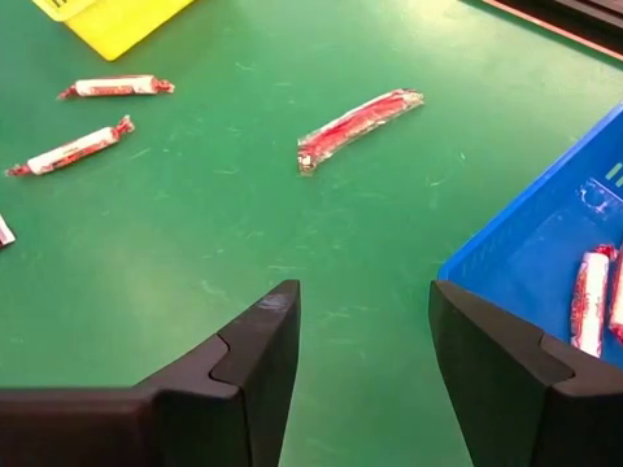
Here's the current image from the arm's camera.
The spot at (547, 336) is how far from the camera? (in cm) Close to 7.2 cm.
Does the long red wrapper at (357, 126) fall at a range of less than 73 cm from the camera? yes
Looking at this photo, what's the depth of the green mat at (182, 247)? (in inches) Estimated at 11.3 in.
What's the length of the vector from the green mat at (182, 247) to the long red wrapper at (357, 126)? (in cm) Looks like 14.5 cm.
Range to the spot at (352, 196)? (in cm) Approximately 28.4 cm.
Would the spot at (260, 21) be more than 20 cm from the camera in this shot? yes
